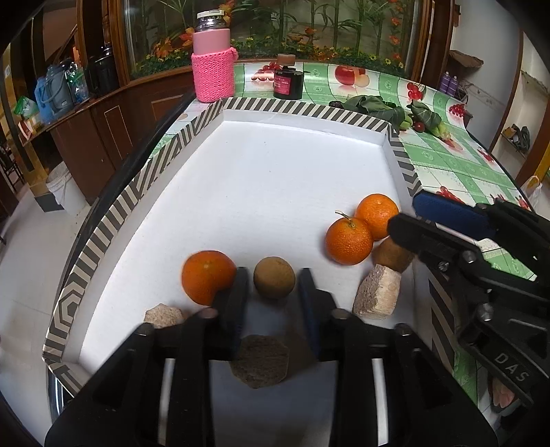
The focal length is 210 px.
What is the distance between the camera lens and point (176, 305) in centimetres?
11.3

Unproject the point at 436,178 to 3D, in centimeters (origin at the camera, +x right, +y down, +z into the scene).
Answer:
(21.6, -6.0, 21.3)

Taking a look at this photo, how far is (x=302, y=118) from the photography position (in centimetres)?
24.1

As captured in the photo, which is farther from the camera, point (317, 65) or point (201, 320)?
point (317, 65)

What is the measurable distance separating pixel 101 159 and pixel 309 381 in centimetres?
142.7

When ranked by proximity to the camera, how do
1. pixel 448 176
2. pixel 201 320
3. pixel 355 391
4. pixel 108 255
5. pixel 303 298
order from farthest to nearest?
pixel 448 176
pixel 108 255
pixel 303 298
pixel 201 320
pixel 355 391

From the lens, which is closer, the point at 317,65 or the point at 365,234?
the point at 365,234

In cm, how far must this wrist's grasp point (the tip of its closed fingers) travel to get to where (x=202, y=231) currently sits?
6.1

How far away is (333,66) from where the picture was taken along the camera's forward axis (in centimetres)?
37.8

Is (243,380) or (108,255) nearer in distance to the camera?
(243,380)

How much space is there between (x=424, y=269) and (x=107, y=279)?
0.732 feet

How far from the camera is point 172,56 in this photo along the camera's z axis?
763 millimetres

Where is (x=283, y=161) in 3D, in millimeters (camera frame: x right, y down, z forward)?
(11, -63, 205)

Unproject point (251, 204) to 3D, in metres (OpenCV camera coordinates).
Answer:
(-0.016, -0.016, 0.167)

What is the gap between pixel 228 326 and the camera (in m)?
0.072

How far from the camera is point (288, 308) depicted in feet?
0.382

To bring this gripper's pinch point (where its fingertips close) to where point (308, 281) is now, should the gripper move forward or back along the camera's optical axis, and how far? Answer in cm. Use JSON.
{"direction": "back", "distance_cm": 2.8}

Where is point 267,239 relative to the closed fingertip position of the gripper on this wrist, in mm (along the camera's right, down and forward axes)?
(-3, -25, 16)

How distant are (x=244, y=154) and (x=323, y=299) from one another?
17.1cm

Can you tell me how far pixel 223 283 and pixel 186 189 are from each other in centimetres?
10.6

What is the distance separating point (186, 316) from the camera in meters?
0.110

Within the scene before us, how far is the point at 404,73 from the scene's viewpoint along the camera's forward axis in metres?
0.915

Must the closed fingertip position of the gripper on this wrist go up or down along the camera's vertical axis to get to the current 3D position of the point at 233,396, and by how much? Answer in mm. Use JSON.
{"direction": "down", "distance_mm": 55}

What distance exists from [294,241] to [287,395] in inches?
3.92

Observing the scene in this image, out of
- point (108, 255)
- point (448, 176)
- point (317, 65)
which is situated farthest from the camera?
point (317, 65)

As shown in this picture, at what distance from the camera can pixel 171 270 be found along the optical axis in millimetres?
128

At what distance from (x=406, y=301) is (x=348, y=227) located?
6.8 cm
